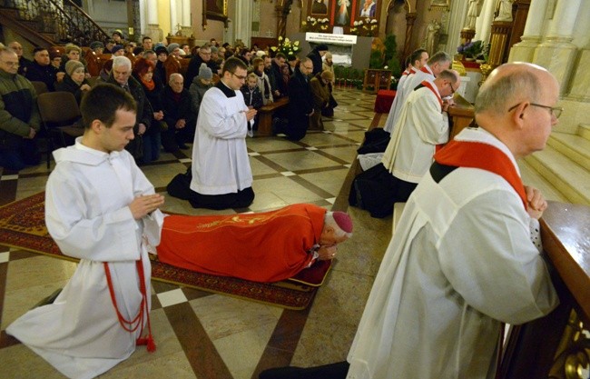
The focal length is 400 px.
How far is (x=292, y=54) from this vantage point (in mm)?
14422

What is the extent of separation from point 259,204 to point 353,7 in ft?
55.9

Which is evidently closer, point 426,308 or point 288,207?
point 426,308

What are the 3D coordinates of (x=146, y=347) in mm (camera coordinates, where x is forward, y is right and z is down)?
(2416, -905, 964)

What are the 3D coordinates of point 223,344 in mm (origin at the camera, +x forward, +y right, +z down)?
(2490, -448, 976)

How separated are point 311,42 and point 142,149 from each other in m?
14.0

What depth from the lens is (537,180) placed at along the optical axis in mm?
4035

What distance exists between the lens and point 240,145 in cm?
464

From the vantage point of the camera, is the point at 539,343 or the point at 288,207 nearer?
the point at 539,343

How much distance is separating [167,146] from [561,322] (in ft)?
21.1

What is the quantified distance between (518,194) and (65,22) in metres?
14.8

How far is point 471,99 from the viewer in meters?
8.25

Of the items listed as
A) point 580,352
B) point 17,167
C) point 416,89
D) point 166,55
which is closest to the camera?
point 580,352

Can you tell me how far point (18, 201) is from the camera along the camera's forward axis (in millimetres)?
4355

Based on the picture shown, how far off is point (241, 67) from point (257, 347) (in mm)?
2955

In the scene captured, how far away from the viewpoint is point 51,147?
595cm

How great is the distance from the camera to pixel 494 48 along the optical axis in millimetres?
7629

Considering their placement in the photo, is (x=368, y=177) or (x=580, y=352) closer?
(x=580, y=352)

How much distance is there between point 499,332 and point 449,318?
20 centimetres

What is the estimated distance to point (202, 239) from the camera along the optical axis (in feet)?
10.5

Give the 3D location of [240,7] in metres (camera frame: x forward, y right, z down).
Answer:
(18.77, -2.56, -8.60)

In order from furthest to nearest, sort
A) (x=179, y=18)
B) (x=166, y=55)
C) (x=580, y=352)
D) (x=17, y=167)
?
(x=179, y=18) → (x=166, y=55) → (x=17, y=167) → (x=580, y=352)

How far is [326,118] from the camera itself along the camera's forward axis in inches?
413
